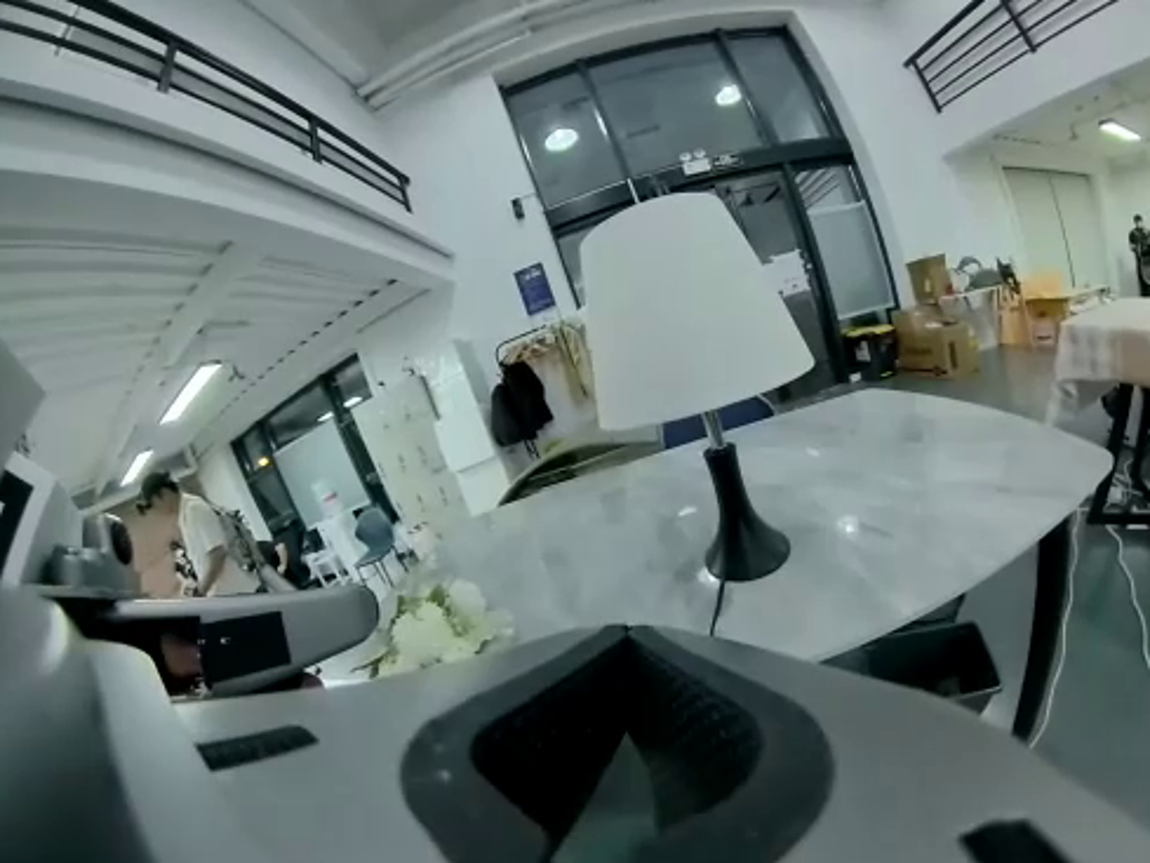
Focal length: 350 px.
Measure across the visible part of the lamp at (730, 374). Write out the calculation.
Physical size ~ 15.8 cm
Opposite edges: (626, 430), (801, 338)
Size in pixels = sqrt((801 - 626)**2 + (430 - 338)**2) = 198 px
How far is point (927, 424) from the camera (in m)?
0.499
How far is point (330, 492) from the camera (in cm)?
361.8
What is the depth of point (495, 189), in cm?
289.6
